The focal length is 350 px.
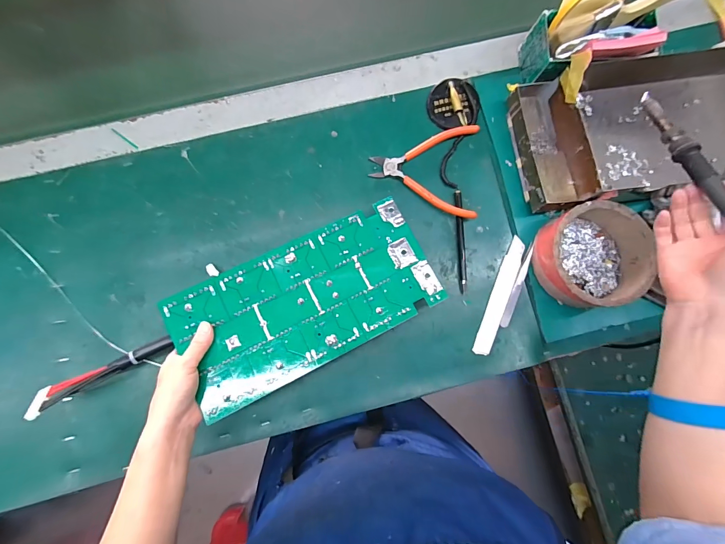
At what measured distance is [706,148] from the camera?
464mm

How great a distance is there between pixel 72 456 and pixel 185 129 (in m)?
0.422

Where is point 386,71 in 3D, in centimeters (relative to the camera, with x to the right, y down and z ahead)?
(3.3, -27.5, 47.9)

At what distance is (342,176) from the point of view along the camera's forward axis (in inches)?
18.11

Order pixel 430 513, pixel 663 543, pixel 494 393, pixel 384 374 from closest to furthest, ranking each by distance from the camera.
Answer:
pixel 430 513
pixel 663 543
pixel 384 374
pixel 494 393

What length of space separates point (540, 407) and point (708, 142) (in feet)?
2.732

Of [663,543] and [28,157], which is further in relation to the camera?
[28,157]

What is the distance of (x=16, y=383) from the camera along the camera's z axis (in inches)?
16.28

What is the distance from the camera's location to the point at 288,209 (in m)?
0.457

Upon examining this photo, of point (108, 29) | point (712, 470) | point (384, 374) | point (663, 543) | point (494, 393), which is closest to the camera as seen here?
point (663, 543)

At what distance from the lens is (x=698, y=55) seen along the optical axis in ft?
1.475

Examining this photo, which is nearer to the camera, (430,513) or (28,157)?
(430,513)

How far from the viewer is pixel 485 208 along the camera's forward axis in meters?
0.461

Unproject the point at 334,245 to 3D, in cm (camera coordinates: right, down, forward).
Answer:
(-3.2, -3.1, 40.4)

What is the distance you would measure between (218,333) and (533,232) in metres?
0.402

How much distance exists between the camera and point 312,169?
0.463 meters

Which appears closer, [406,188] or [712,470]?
[712,470]

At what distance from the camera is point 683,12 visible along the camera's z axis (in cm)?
50.0

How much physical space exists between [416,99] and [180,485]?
0.515 m

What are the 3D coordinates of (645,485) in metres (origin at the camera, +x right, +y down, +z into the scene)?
(0.262, 0.197, 0.322)

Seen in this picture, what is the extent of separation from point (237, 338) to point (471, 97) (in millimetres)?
421

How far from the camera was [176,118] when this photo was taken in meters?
0.466

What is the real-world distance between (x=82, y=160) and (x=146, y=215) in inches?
4.59
